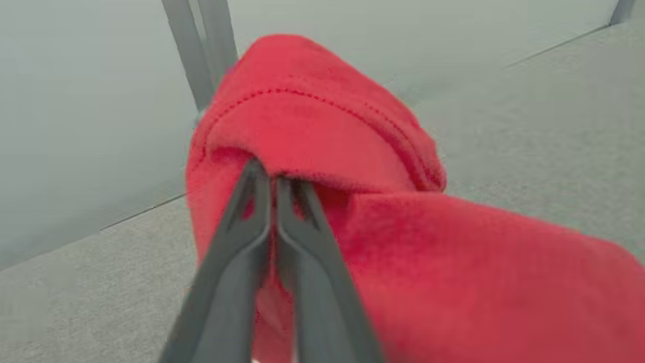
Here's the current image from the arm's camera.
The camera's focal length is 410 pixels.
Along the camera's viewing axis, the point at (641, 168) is 37 centimeters out.
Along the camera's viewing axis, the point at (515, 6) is 76 centimeters out.
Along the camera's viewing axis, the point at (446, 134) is 41 centimeters out.
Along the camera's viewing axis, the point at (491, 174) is 37 centimeters out.
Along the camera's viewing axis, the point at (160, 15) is 48 centimeters out.
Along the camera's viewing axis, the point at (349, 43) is 64 centimeters out.
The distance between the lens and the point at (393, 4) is 63 centimeters.
